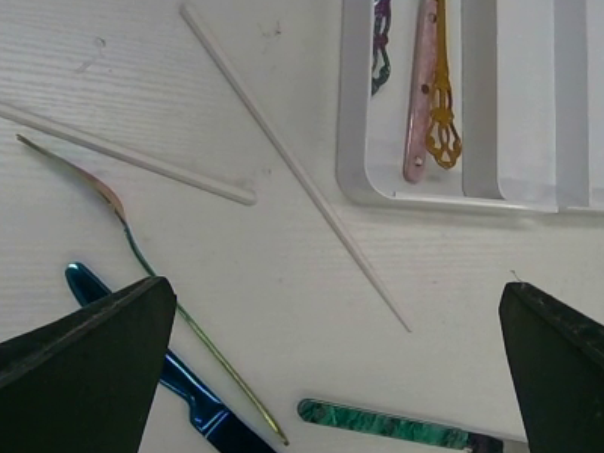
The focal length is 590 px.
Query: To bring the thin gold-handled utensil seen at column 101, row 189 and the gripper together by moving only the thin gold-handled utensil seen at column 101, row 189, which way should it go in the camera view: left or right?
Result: right
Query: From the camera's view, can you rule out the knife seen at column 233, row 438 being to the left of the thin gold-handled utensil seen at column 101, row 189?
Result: yes
